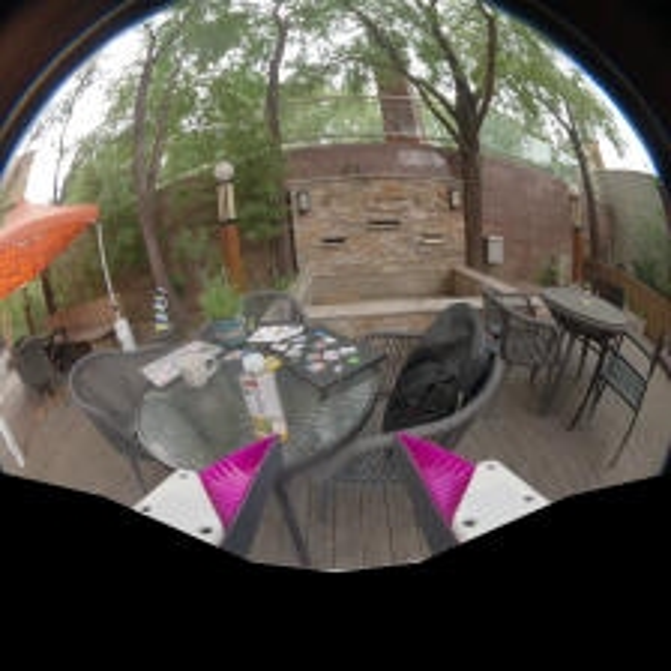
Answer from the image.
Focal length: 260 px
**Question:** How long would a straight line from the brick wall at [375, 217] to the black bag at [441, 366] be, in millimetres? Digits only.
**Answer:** 3236

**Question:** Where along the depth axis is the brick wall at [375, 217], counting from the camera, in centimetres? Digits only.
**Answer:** 338.7

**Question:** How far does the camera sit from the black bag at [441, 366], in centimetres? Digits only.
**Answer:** 66.0

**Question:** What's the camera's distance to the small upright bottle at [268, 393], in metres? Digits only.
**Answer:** 0.480

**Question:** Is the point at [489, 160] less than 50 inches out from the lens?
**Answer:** No

